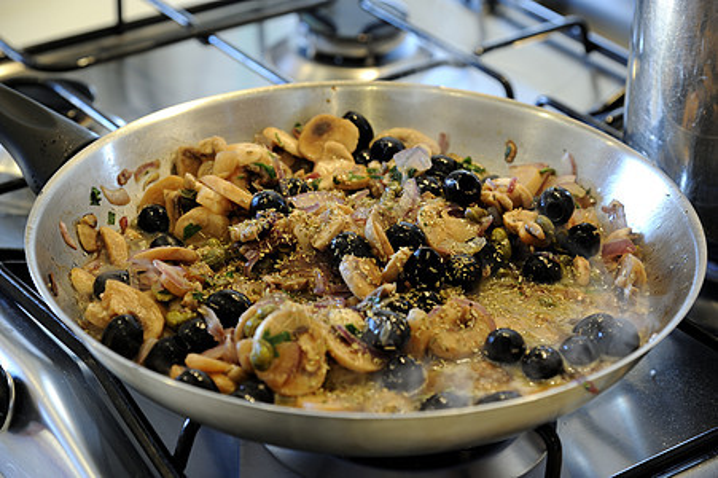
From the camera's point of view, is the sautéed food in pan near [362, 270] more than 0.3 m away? Yes.
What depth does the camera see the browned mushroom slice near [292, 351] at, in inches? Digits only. 18.9
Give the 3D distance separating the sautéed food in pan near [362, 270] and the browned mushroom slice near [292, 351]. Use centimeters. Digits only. 6.9
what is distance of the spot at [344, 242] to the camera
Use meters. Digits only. 0.547
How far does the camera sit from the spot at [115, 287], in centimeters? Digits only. 53.1
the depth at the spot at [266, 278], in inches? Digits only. 21.6
